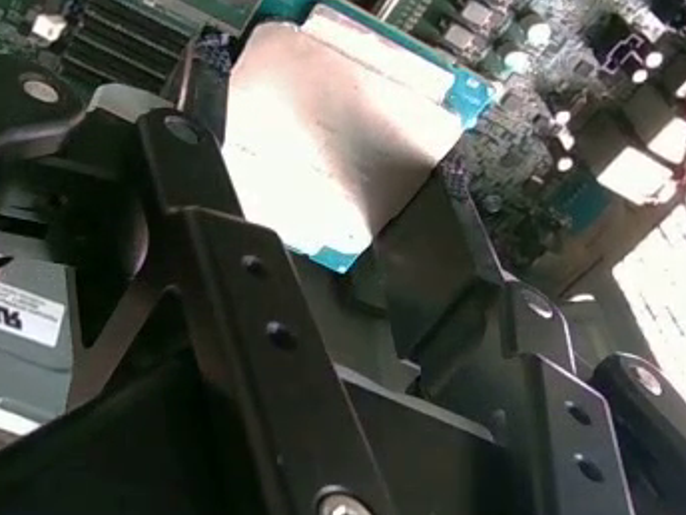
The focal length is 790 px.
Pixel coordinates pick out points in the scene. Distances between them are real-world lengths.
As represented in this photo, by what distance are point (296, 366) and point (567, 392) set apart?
0.040 metres

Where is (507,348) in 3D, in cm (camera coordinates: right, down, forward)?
(2.3, 1.2, 11.4)

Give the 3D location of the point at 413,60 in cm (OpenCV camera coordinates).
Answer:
(1.3, -3.5, 14.2)

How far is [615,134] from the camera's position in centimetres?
29.6

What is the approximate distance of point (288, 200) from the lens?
0.155 metres

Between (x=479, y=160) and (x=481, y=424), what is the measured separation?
226 millimetres

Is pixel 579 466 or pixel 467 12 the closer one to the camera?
pixel 579 466

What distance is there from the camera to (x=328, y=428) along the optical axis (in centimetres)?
7.2

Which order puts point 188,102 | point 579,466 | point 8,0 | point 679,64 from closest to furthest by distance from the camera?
point 579,466 < point 188,102 < point 8,0 < point 679,64

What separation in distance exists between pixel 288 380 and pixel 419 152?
0.083 meters

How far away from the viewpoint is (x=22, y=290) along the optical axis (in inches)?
8.66

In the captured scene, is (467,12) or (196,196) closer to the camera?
(196,196)

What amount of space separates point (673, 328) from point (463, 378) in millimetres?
182

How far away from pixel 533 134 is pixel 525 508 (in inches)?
9.76

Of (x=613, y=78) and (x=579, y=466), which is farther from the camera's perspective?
(x=613, y=78)

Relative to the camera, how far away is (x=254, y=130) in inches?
5.67

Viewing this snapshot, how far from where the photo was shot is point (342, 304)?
0.308 meters

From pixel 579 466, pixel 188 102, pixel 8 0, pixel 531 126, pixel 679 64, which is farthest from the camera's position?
pixel 531 126

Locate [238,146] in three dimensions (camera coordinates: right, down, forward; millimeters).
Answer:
(-20, -21, 146)

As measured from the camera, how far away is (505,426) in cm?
10.0

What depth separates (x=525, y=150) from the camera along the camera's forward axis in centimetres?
31.9

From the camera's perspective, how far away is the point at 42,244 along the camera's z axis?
10.3 cm
